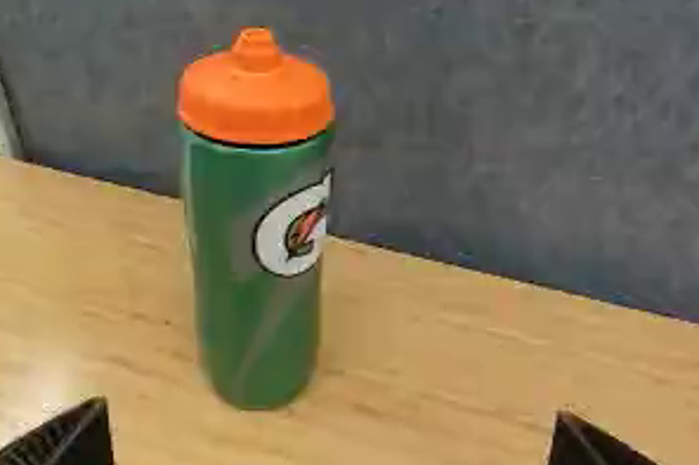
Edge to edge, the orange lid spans 65 mm.
